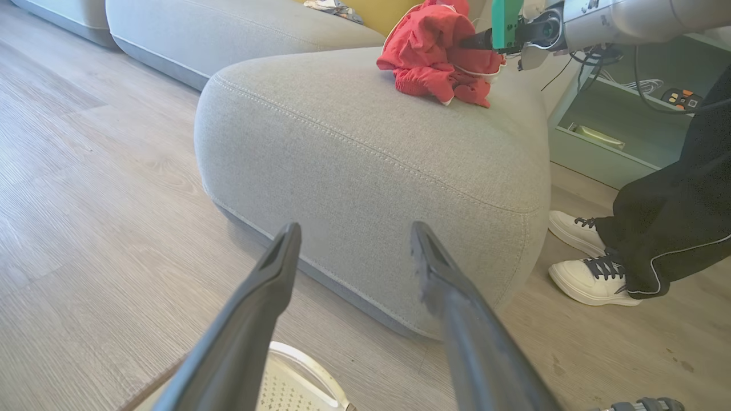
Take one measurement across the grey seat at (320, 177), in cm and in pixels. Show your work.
Actual size ≈ 54.0 cm
Edge pixels: (196, 156), (547, 216)
Size in pixels = √((547 − 196)² + (216 − 156)²) = 356 px
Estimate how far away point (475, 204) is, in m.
0.31
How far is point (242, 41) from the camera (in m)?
0.84
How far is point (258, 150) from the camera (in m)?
0.40
